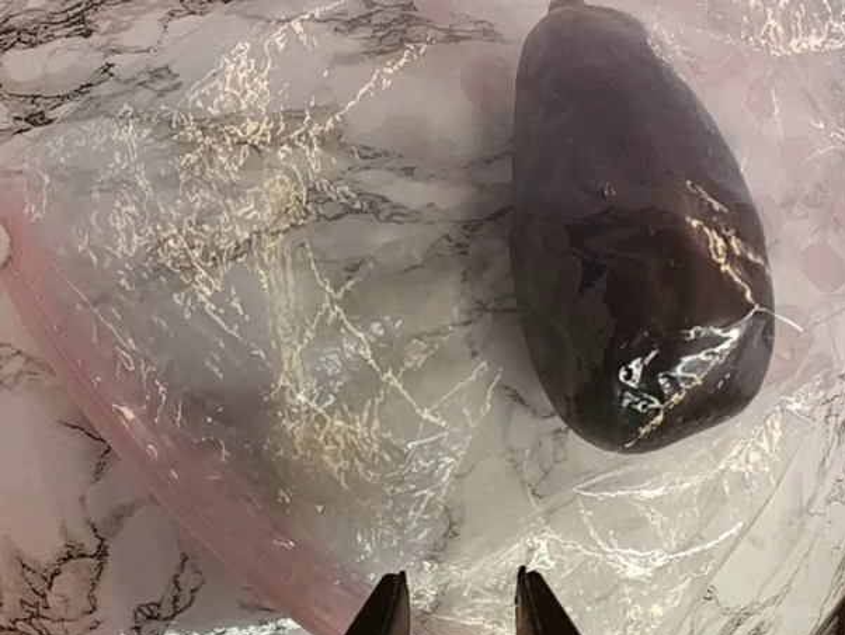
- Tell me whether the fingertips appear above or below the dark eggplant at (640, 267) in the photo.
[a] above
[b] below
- [b] below
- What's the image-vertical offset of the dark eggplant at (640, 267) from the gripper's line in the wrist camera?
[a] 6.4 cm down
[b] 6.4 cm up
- [b] 6.4 cm up
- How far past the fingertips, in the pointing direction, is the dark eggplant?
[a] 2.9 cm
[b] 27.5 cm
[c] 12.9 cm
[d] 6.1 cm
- [a] 2.9 cm
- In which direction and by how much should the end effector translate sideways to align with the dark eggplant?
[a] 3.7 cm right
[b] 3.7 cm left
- [a] 3.7 cm right
